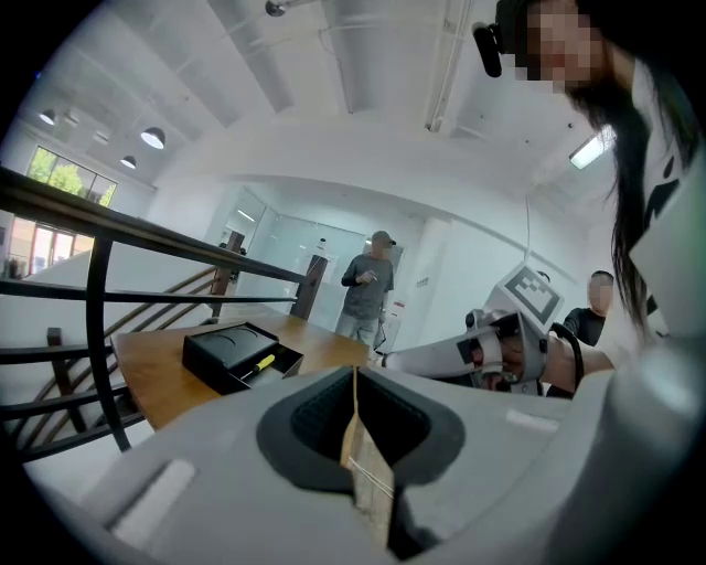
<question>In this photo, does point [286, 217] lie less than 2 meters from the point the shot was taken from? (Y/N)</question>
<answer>N</answer>
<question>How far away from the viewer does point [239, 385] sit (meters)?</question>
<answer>about 0.27 meters</answer>
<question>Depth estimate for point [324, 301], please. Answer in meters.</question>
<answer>about 3.68 meters</answer>
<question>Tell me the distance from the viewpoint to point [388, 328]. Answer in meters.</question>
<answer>about 2.89 meters</answer>
